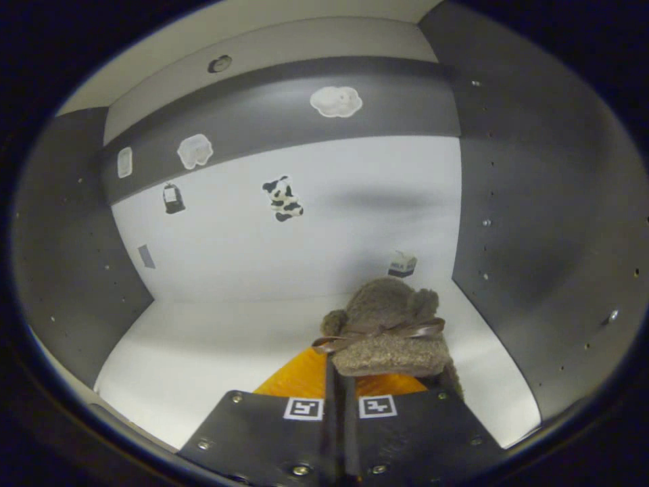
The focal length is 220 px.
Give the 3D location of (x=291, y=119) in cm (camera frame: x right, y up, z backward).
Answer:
(-3.6, 14.4, -19.1)

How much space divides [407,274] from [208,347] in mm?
280

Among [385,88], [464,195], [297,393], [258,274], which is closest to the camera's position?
[297,393]

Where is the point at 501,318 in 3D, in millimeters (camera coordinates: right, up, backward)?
(179, -86, -157)

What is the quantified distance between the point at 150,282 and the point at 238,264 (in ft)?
0.669

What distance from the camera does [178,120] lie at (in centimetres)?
18.2

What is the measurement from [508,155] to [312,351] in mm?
227

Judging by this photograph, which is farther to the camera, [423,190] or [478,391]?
[423,190]

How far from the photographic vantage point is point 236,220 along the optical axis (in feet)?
0.796

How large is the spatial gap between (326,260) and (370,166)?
0.133 metres

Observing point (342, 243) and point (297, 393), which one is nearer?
point (297, 393)

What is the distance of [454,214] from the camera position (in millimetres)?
233

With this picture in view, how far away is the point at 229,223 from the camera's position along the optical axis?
245 mm

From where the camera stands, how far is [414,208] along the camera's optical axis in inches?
9.14

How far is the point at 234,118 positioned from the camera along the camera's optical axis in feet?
0.617

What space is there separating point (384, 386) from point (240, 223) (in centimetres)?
23.1

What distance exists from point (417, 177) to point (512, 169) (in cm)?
10.7

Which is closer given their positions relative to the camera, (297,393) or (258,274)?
(297,393)

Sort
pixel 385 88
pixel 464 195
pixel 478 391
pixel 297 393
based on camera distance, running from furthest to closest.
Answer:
pixel 464 195 > pixel 385 88 > pixel 478 391 > pixel 297 393

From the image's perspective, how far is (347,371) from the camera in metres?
0.093

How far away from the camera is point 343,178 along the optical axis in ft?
0.721

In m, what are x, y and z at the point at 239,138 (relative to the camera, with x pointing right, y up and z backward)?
(-0.092, 0.127, -0.199)

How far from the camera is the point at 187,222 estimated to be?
0.245 m
